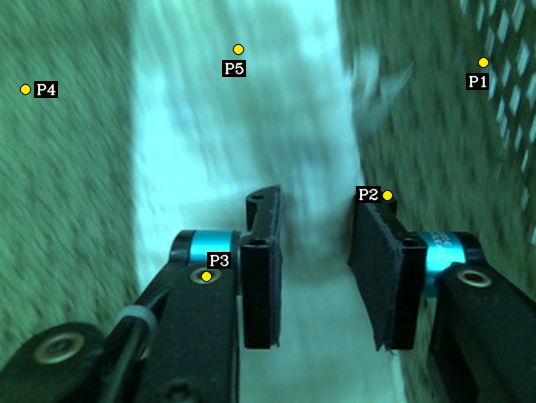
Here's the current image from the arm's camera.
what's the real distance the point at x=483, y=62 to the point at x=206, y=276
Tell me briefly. The distance is about 14.0 cm.
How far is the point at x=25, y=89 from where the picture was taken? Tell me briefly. That's 14.7 cm.
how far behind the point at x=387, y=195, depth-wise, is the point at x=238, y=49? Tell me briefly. Around 4.7 cm, I think.
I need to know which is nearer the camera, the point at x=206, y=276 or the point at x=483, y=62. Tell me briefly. The point at x=206, y=276, I think.
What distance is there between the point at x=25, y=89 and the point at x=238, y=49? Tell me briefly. It's about 8.6 cm.
